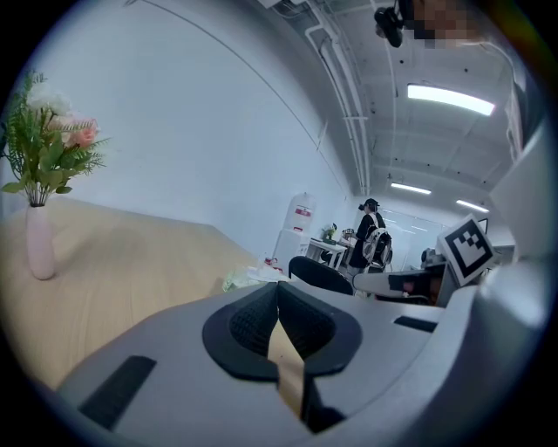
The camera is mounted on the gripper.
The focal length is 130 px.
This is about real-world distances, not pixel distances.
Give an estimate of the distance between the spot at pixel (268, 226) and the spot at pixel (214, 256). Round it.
94 cm

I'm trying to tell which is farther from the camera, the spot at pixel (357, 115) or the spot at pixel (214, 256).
My answer is the spot at pixel (357, 115).

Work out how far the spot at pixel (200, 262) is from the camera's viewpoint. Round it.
It's roughly 37 cm from the lens.

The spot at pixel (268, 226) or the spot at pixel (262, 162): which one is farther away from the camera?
I think the spot at pixel (268, 226).

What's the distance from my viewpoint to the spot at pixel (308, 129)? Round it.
It's roughly 150 cm from the lens.

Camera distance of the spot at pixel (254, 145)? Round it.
I'd estimate 100 cm.

